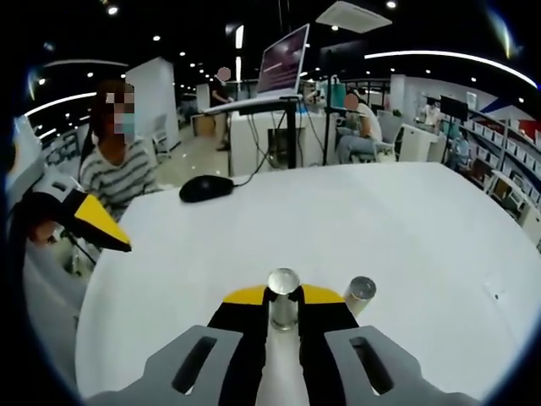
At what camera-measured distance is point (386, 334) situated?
0.11 m

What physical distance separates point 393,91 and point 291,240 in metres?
6.24

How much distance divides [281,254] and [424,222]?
0.26m

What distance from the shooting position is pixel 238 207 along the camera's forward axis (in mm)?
294

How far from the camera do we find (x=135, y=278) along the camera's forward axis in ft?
0.53

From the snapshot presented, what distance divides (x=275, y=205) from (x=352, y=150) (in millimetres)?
1623

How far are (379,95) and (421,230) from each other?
5.92 m

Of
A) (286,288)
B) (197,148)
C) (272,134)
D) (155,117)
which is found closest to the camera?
(286,288)

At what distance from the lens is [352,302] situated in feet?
0.33

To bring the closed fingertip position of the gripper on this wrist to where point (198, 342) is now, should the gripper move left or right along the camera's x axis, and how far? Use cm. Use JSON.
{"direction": "left", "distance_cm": 3.3}

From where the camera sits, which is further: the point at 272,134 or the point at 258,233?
the point at 272,134

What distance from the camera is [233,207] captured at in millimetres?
294

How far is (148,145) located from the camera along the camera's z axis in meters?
2.48

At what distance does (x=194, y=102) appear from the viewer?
13.371ft

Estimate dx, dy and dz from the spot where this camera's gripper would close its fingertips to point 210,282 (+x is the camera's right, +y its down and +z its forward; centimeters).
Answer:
(-8.0, 2.0, 4.7)

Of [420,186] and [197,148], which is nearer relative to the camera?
[420,186]

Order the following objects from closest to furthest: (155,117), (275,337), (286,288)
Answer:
(286,288) < (275,337) < (155,117)

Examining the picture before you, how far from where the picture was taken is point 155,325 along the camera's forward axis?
0.12 meters

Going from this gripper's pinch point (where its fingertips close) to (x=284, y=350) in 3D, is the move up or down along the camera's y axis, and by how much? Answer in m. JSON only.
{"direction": "down", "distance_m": 0.058}

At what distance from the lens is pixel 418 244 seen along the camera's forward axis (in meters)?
0.20

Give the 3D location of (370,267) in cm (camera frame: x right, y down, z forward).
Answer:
(10.7, 7.2, 18.3)

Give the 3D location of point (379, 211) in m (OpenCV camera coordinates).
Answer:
(0.174, 0.009, 0.276)

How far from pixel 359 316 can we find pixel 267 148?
182.8 cm

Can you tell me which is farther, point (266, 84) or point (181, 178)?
point (181, 178)

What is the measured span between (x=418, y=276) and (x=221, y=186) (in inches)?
13.72

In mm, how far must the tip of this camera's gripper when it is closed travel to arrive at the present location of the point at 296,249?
92

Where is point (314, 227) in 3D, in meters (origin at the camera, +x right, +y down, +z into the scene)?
(0.050, 0.029, 0.249)
